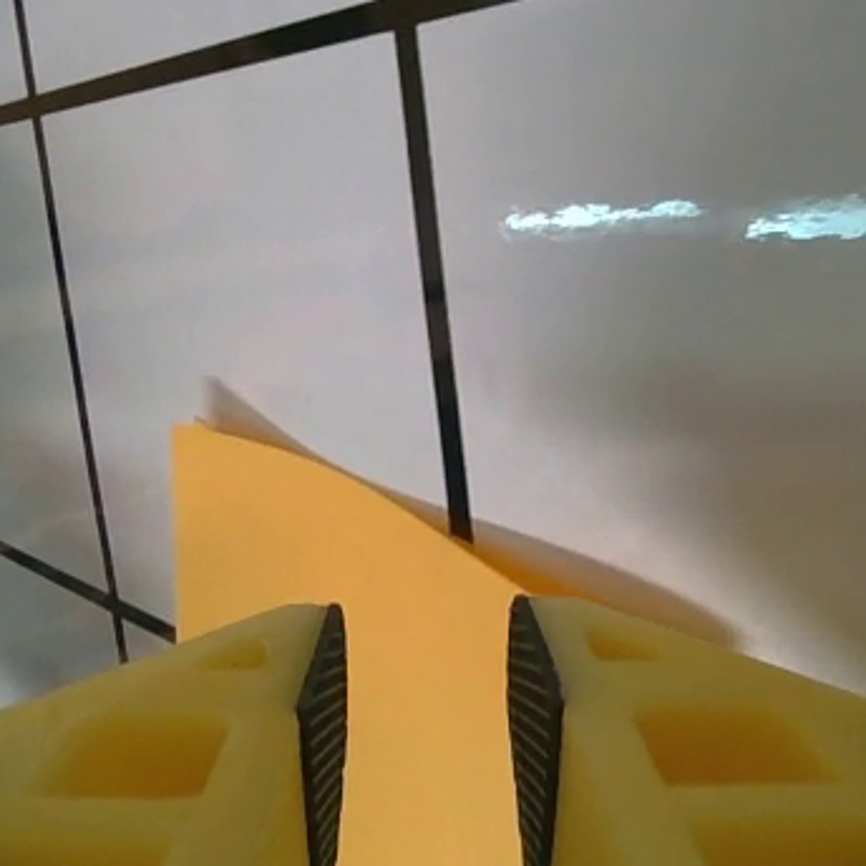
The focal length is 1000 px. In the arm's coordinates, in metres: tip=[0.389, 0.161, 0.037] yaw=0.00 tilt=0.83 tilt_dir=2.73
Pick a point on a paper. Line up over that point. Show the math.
Paper: pixel (320, 552)
Going straight down, the gripper lands at: (589, 564)
Gap right in the image ≈ -0.046 m
Gap up in the image ≈ -0.013 m
Image right, in the arm's axes = (cos(yaw), sin(yaw)) = (cos(0.00), sin(0.00)) = (1.000, 0.000)
Image up, in the arm's axes = (-sin(yaw), cos(yaw)) = (0.000, 1.000)
Move = gap right * image right + gap up * image up = -0.046 * (1.000, 0.000) + (-0.013) * (0.000, 1.000) = (-0.046, -0.013) m
Target = tip + move = (0.389, 0.161) + (-0.046, -0.013) = (0.343, 0.148) m
Length of the move = sqrt((-0.046)^2 + (-0.013)^2) = 0.048 m
Lined up to begin with (within 0.02 m)? 0.048 >= 0.02, so no
